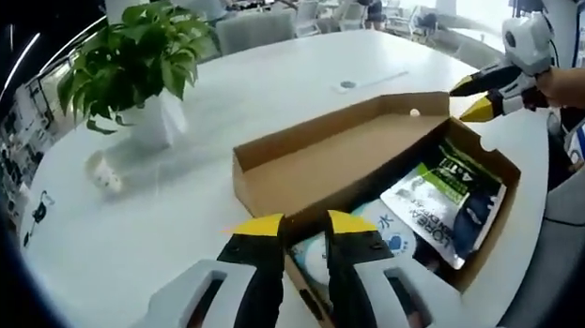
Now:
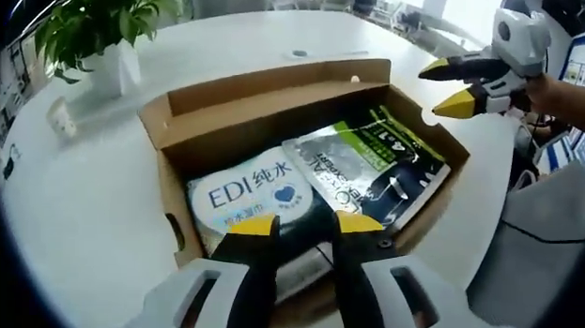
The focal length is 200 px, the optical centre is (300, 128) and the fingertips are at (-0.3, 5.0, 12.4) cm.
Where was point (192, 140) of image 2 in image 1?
[310, 207]
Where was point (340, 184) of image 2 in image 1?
[434, 225]
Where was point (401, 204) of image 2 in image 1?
[478, 230]
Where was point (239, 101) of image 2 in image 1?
[307, 150]
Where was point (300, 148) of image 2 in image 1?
[395, 198]
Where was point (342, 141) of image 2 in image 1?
[426, 184]
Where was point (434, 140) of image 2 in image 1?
[491, 163]
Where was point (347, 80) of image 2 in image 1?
[406, 113]
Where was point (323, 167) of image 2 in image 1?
[419, 212]
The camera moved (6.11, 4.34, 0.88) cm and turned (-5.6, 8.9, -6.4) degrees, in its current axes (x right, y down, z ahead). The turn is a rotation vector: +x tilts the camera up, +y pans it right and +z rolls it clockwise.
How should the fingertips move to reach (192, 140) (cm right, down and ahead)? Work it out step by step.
Same point in image 1: (310, 207)
Lens distortion: too large to triangulate
Estimated depth ≈ 15.3 cm
Right of the camera ≈ -9.3 cm
Down from the camera ≈ 1.0 cm
From the fingertips = (right, down, depth) - fingertips = (-9.3, 1.0, 15.3) - (-0.3, 5.0, 12.4) = (-9.0, -4.0, 2.9) cm
Would closing now pinch that exact spot? no
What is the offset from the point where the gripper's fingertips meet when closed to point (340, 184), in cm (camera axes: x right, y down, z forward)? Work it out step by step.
Same point in image 1: (434, 225)
Lens distortion: too large to triangulate
Estimated depth ≈ 16.0 cm
Right of the camera ≈ 3.3 cm
Down from the camera ≈ 4.8 cm
From the fingertips = (right, down, depth) - fingertips = (3.3, 4.8, 16.0) - (-0.3, 5.0, 12.4) = (3.6, -0.2, 3.6) cm
Would closing now pinch that exact spot? no
